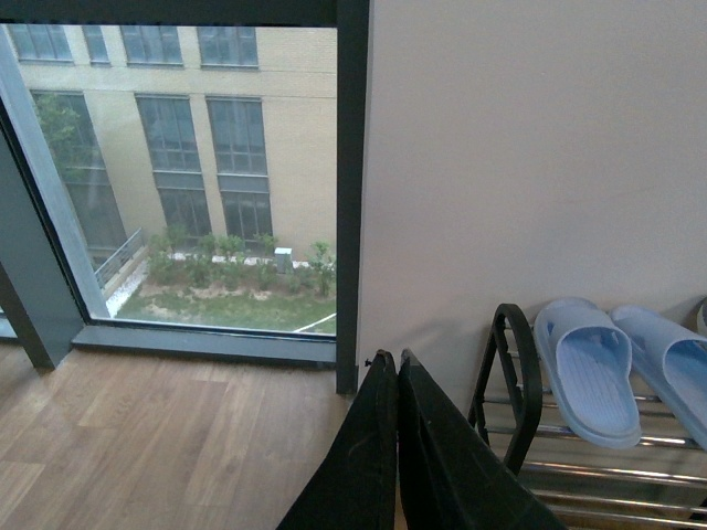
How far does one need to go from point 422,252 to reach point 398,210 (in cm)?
7.4

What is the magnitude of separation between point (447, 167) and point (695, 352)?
0.402 metres

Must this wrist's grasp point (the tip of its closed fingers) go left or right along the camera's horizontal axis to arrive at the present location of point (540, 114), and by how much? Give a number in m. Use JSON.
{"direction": "right", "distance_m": 0.205}

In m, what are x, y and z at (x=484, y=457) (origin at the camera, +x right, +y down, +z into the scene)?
(0.020, 0.028, 0.066)

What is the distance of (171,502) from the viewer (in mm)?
805

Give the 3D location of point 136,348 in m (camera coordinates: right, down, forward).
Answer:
(-0.523, 0.186, 1.058)

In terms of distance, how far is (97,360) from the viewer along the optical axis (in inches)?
40.84

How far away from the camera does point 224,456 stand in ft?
2.838

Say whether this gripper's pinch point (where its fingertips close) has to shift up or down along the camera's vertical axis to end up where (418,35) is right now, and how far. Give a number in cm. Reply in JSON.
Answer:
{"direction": "up", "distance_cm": 27.5}

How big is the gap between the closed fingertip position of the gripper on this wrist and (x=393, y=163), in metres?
0.484

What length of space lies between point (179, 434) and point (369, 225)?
0.616m

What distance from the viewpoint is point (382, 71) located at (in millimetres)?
498

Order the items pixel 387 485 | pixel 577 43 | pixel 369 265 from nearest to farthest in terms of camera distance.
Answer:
1. pixel 387 485
2. pixel 577 43
3. pixel 369 265

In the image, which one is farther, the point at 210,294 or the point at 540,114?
the point at 210,294

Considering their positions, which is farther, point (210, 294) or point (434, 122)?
point (210, 294)

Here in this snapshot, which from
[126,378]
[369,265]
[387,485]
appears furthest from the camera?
[126,378]

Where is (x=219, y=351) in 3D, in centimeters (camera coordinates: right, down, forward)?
(-31.9, 19.2, 105.1)

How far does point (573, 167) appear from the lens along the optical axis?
1.727 ft

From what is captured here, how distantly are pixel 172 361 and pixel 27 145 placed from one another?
545 millimetres

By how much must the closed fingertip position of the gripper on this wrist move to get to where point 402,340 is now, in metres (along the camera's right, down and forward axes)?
(0.075, 0.096, 0.647)

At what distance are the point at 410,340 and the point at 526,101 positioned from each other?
0.409 metres

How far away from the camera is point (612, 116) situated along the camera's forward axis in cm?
49.2

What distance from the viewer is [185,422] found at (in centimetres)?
91.5

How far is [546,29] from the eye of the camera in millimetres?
452

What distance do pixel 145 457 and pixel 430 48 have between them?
876 millimetres

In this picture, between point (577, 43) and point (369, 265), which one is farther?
point (369, 265)

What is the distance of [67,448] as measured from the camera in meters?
0.877
